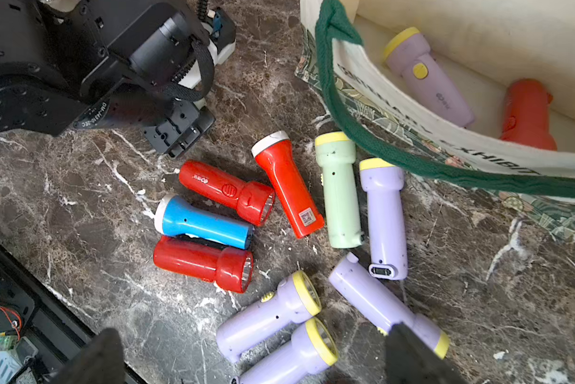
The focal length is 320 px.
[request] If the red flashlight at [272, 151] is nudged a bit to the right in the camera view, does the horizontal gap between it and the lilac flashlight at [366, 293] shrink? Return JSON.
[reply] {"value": "yes"}
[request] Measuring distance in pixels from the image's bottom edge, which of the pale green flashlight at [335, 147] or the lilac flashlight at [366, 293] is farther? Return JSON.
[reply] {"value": "the pale green flashlight"}
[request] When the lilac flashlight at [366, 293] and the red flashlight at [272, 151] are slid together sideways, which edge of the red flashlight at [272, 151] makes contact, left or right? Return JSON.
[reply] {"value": "right"}
